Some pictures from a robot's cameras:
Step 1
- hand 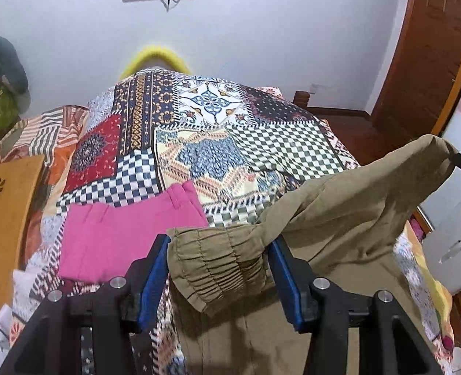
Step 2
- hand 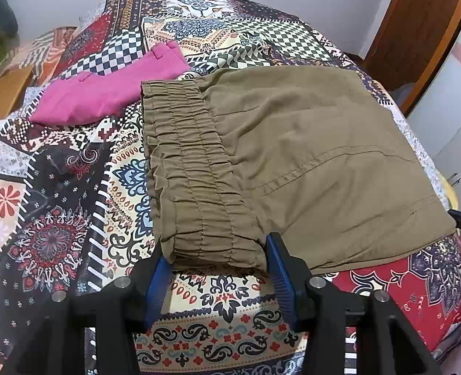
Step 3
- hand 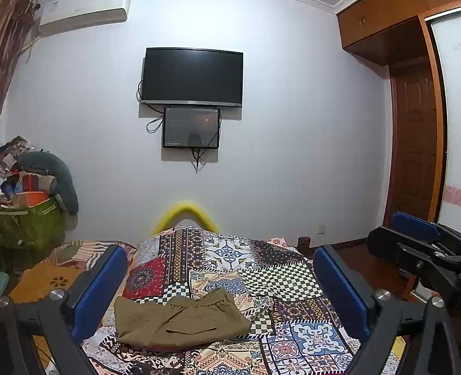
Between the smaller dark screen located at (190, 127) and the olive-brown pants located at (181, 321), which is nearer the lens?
olive-brown pants
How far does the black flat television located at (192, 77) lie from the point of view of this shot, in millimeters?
1444
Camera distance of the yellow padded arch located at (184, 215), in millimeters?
1659
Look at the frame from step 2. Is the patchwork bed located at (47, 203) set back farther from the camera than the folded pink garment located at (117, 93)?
No.
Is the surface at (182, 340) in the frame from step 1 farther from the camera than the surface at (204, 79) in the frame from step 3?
No.
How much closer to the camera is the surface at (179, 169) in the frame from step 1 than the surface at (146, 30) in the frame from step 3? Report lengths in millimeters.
927
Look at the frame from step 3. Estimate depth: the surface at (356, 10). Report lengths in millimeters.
1368
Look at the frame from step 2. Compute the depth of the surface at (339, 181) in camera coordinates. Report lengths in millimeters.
153
